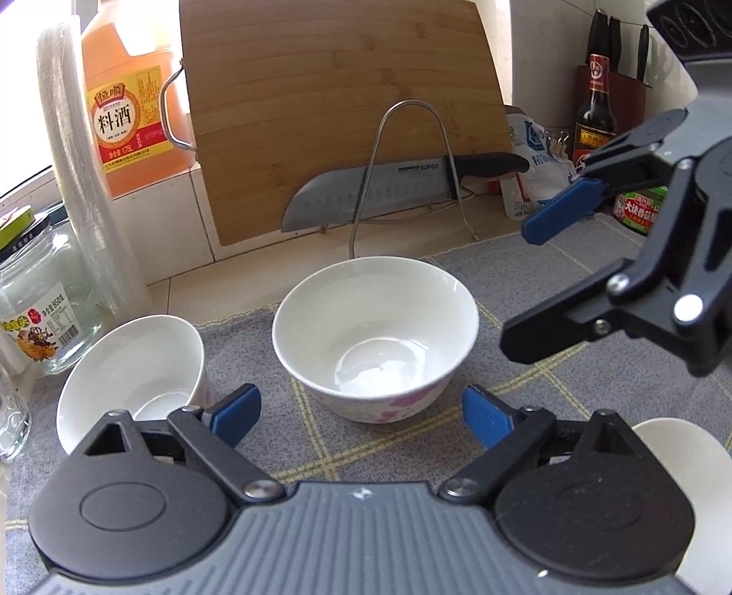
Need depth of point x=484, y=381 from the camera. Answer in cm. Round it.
The depth is 21 centimeters.
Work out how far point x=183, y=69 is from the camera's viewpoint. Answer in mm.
It's 205 millimeters away.
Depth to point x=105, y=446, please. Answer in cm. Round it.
Roughly 7 centimeters.
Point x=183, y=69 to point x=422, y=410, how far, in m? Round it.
Estimated: 0.32 meters.
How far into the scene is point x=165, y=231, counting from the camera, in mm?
Around 313 millimeters.
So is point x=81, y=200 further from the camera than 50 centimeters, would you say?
no
